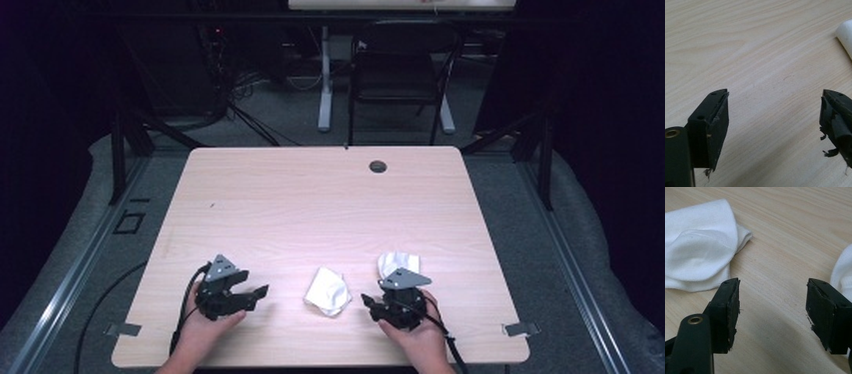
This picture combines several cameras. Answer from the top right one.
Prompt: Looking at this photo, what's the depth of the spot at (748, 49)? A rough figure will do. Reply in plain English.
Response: The spot at (748, 49) is at a depth of 17 cm.

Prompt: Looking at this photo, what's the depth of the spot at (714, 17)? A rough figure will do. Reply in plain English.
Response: The spot at (714, 17) is at a depth of 19 cm.

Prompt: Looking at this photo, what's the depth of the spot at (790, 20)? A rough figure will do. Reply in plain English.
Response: The spot at (790, 20) is at a depth of 20 cm.

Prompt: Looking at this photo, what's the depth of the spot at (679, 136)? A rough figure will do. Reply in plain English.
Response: The spot at (679, 136) is at a depth of 7 cm.

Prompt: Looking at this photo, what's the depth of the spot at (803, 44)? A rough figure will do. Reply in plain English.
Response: The spot at (803, 44) is at a depth of 18 cm.

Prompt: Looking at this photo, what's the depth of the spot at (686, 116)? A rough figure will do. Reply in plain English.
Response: The spot at (686, 116) is at a depth of 13 cm.

